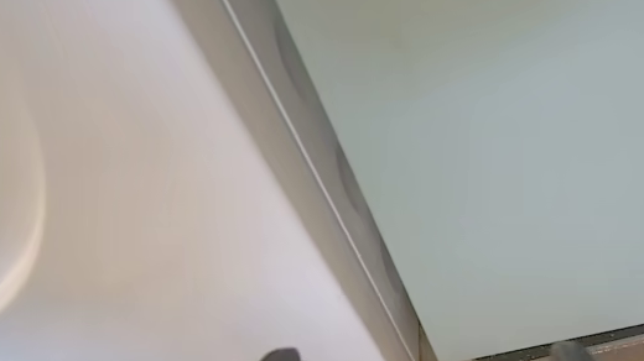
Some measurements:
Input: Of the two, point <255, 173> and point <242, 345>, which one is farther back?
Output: Point <242, 345> is more distant.
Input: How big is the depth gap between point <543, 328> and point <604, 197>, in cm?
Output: Close to 8.1 centimetres.
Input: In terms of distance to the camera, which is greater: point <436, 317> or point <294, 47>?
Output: Point <436, 317> is the farther one.
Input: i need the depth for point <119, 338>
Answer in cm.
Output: 43.6 centimetres from the camera.
